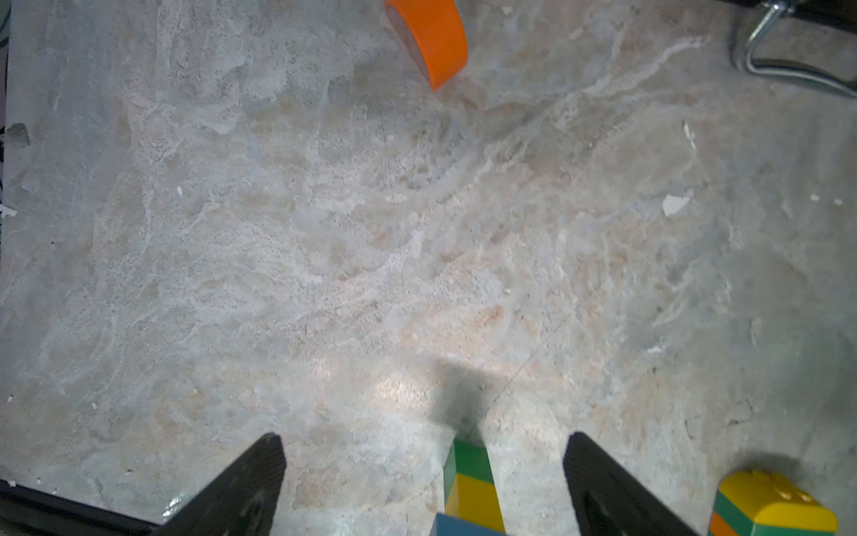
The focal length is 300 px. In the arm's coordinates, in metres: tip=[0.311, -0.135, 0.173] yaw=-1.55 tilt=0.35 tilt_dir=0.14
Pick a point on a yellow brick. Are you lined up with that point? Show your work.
Yellow brick: pixel (471, 503)
Spot straight below the gripper: (431, 312)
Gap right in the picture ≈ 0.030 m
Gap up in the picture ≈ -0.116 m
Picture right, in the arm's axes = (cos(yaw), sin(yaw)) = (cos(-1.55), sin(-1.55)) = (0.021, -1.000)
Picture up, in the arm's axes = (-sin(yaw), cos(yaw)) = (1.000, 0.021)
Move = gap right · picture right + gap up · picture up = 0.030 · (0.021, -1.000) + (-0.116) · (1.000, 0.021) = (-0.115, -0.032) m
New position = tip + move = (0.311, -0.135) + (-0.115, -0.032) = (0.196, -0.167) m
Distance to move = √((-0.115)² + (-0.032)²) = 0.119 m
Lined up (within 0.02 m)? 0.119 ≥ 0.02, so no
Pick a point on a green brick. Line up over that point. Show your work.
Green brick: pixel (468, 462)
Spot straight below the gripper: (431, 312)
Gap right in the picture ≈ 0.032 m
Gap up in the picture ≈ -0.114 m
Picture right, in the arm's axes = (cos(yaw), sin(yaw)) = (cos(-1.55), sin(-1.55)) = (0.021, -1.000)
Picture up, in the arm's axes = (-sin(yaw), cos(yaw)) = (1.000, 0.021)
Move = gap right · picture right + gap up · picture up = 0.032 · (0.021, -1.000) + (-0.114) · (1.000, 0.021) = (-0.113, -0.034) m
New position = tip + move = (0.311, -0.135) + (-0.113, -0.034) = (0.198, -0.169) m
Distance to move = √((-0.113)² + (-0.034)²) = 0.118 m
Lined up already (within 0.02 m)? 0.118 ≥ 0.02, so no
